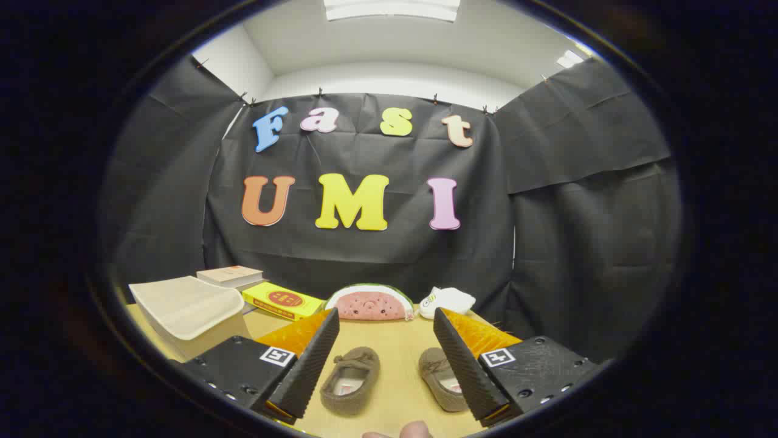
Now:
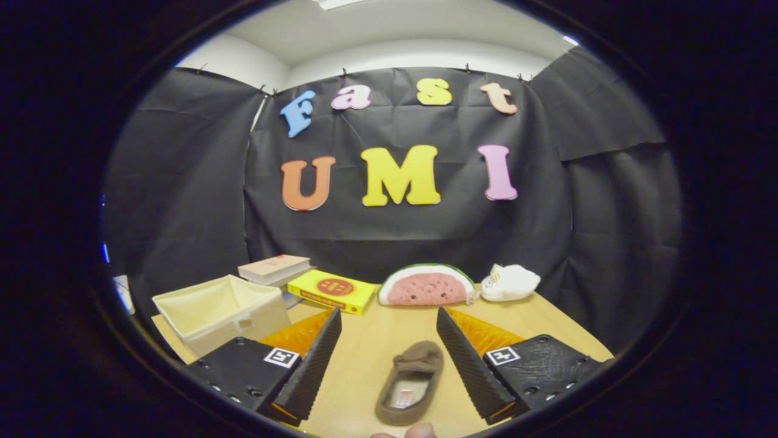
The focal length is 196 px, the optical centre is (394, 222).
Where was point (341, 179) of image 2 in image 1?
[298, 200]
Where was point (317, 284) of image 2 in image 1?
[269, 295]
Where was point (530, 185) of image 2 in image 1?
[474, 216]
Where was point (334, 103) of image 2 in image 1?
[303, 124]
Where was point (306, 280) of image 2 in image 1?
[259, 291]
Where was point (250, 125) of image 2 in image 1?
[222, 132]
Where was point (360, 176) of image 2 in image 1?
[316, 198]
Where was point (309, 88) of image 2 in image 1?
[284, 104]
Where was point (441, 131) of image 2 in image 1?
[396, 162]
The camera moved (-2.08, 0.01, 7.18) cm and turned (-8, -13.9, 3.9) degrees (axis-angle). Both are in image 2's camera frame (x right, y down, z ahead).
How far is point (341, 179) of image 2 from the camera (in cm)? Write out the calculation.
Same point in image 1: (298, 200)
Lens distortion: too large to triangulate
Estimated depth ≈ 92.1 cm
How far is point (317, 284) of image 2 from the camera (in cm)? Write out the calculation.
Same point in image 1: (269, 295)
Lens distortion: too large to triangulate
Estimated depth ≈ 58.8 cm
